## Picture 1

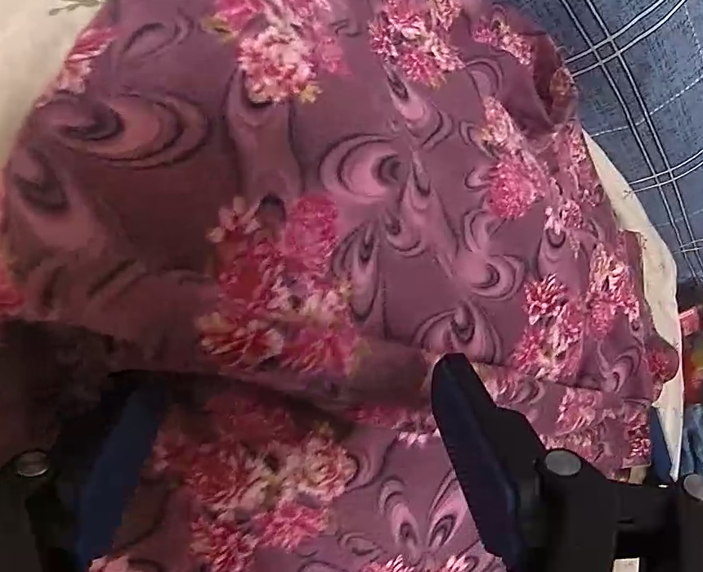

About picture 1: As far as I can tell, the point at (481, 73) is 22.4 cm from the camera.
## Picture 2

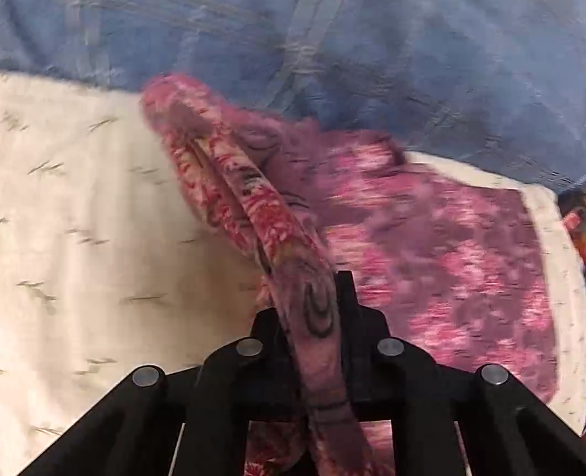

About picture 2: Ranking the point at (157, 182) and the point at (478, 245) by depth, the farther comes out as the point at (478, 245).
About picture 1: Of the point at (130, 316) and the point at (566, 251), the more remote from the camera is the point at (566, 251).
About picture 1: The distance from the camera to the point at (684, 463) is 52.6 cm.
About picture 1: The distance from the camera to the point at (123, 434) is 8.7 cm.
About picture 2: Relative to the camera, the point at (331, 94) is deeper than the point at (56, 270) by 7.8 cm.
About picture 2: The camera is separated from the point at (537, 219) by 40.2 cm.
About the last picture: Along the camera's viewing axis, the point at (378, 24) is 19.6 cm out.
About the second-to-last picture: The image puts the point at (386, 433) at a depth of 15.9 cm.
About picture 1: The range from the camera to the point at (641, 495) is 7.7 cm.
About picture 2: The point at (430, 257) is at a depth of 27.9 cm.
